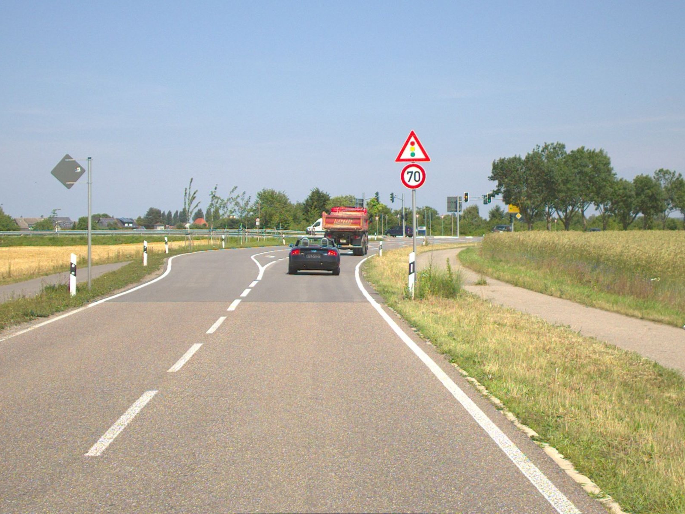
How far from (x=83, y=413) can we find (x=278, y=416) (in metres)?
1.60

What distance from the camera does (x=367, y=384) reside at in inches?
564

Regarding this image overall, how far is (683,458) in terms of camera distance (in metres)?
9.95

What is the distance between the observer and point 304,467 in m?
9.36

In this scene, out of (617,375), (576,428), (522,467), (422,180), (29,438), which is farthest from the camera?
(422,180)

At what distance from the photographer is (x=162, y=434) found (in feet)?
35.2

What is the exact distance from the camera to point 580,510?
8.00 metres

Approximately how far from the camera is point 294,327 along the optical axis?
2249cm

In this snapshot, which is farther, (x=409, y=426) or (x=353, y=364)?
(x=353, y=364)

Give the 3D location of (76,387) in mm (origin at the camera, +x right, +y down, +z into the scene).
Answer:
(-2529, 1234, 13940)

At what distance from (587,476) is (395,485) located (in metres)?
1.40

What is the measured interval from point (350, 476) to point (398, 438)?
1.68 metres

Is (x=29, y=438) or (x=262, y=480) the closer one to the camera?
(x=262, y=480)

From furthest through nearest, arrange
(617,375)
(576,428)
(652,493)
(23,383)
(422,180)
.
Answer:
(422,180), (617,375), (23,383), (576,428), (652,493)

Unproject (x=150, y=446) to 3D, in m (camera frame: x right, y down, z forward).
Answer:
(-1.34, 1.31, 10.18)

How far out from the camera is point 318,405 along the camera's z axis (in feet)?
41.1

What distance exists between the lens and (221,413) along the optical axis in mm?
11970

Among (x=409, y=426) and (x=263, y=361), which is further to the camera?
(x=263, y=361)

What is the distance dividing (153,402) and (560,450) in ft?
13.1

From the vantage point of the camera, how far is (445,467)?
9456 mm

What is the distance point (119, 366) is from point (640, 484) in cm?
852

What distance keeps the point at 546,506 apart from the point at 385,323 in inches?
602

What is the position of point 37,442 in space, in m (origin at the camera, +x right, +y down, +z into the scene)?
(-2.16, 1.31, 10.40)
